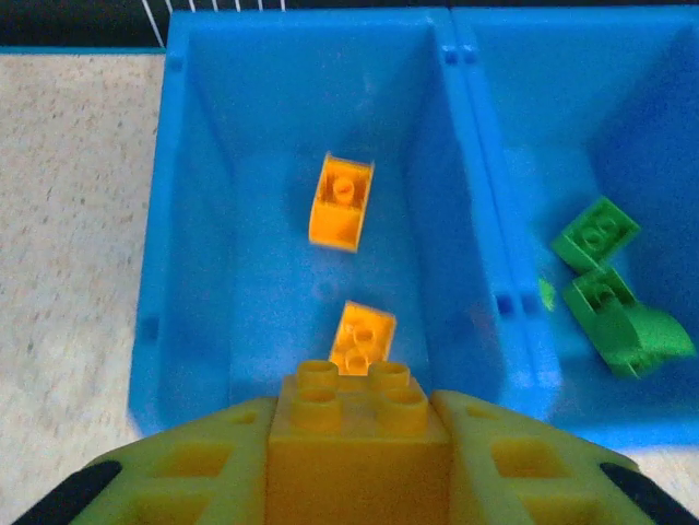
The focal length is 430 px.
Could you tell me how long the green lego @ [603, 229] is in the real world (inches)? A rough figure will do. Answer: ~2 in.
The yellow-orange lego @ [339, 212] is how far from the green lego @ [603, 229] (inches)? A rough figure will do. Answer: ~7 in.
